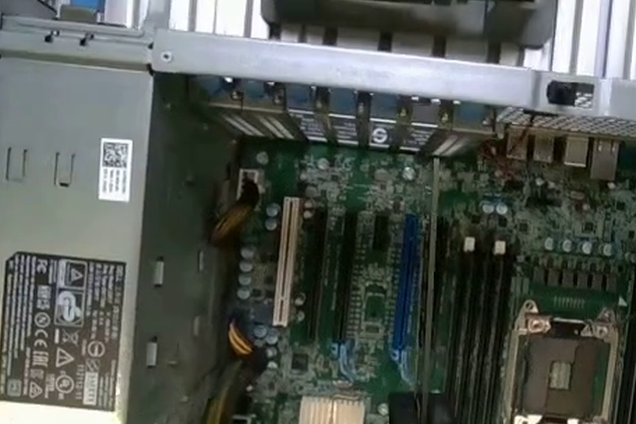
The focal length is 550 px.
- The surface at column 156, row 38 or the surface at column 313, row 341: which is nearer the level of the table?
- the surface at column 313, row 341
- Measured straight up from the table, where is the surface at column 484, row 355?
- 0 centimetres
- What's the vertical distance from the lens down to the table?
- 38 centimetres
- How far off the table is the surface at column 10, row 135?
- 16 centimetres
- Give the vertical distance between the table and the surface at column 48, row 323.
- 15 centimetres
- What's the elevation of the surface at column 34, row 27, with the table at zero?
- 16 centimetres
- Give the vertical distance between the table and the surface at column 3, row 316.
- 15 centimetres
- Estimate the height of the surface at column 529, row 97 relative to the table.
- 16 centimetres
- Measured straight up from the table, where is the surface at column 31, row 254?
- 15 centimetres
